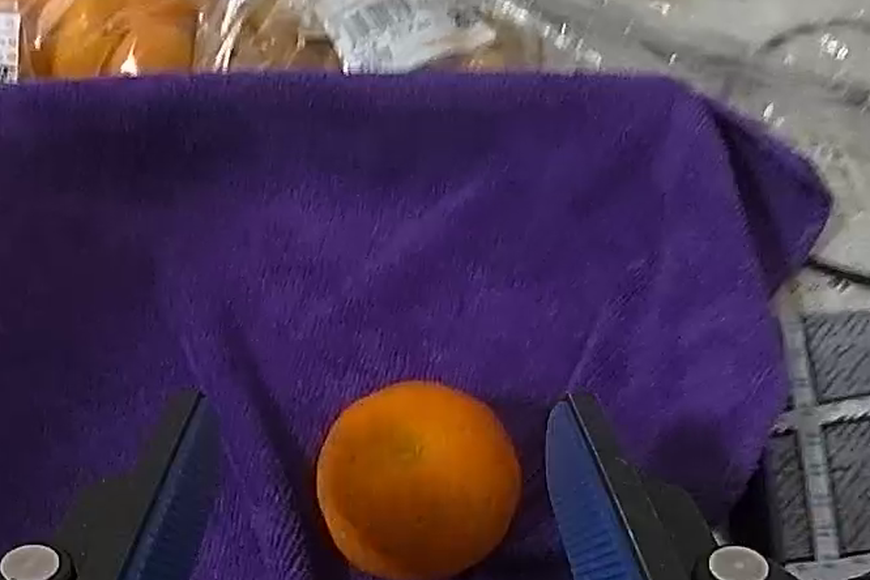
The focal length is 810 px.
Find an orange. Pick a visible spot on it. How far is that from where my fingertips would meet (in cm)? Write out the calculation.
Where the fingertips would meet: at (389, 429), depth ≈ 12.9 cm
Orange: at (414, 469), depth ≈ 14.1 cm
Ahead = object depth − fingertip depth = 14.1 − 12.9 = 1.2 cm
Right of the fingertips ≈ 0.5 cm
Down from the fingertips ≈ 1.1 cm
Total distance = √(ahead² + right² + down²) = √(1.2² + 0.5² + 1.1²) = 1.7 cm
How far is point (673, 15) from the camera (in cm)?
26.8
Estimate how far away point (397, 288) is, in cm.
20.9
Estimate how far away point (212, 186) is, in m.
0.240
